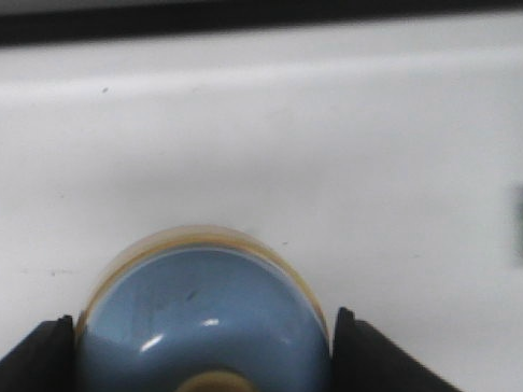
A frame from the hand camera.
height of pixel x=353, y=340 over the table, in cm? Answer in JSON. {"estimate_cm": 12.7}
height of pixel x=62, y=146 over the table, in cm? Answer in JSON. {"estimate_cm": 0.0}
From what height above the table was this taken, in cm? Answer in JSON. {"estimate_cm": 22.8}
